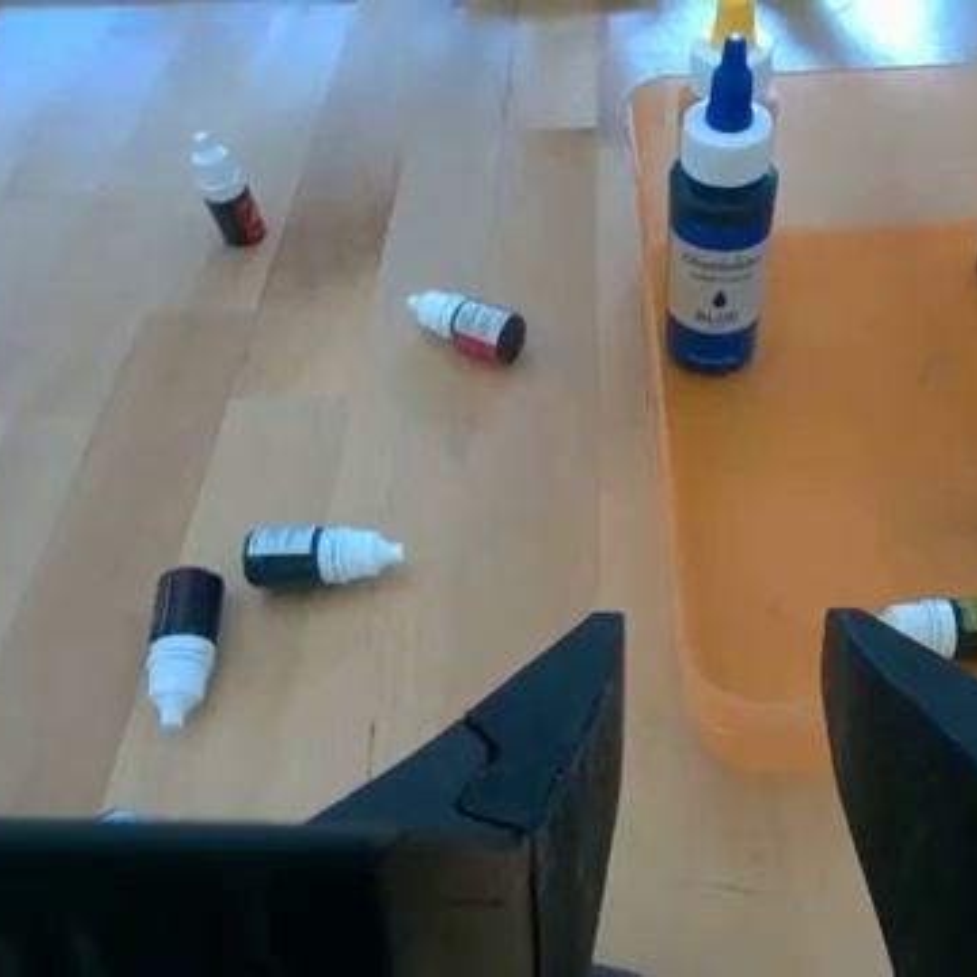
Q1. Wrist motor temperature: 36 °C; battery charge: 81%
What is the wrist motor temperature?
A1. 36 °C

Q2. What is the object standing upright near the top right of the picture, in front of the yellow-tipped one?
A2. It is a bottle of blue liquid with a white cap and a blue tip.

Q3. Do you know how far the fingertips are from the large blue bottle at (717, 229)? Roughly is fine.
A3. 8 inches.

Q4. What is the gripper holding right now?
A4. The gripper doesn't appear to be holding anything; its jaws are open.

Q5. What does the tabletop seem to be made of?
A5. The tabletop seems to be made of wood.

